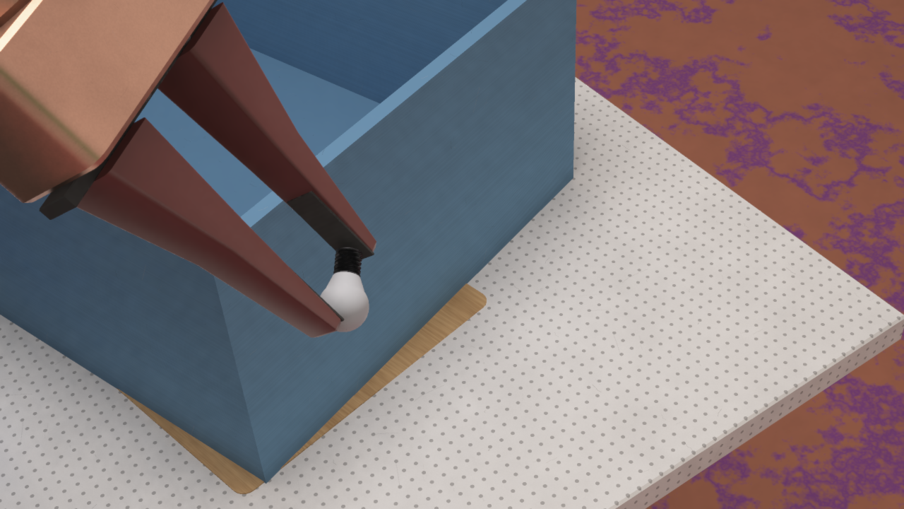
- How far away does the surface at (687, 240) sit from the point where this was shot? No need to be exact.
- 107 centimeters
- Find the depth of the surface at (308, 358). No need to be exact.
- 89 centimeters
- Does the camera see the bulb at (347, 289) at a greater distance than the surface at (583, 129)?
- no
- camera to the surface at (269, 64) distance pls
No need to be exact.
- 128 centimeters
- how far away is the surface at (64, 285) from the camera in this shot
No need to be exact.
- 92 centimeters
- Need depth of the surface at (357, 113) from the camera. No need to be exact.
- 121 centimeters
